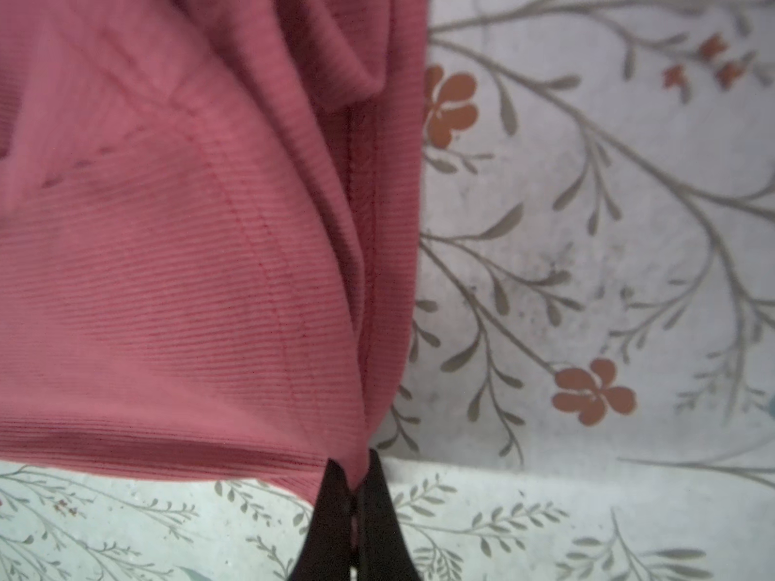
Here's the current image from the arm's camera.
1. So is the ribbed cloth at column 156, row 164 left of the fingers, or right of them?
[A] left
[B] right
[A] left
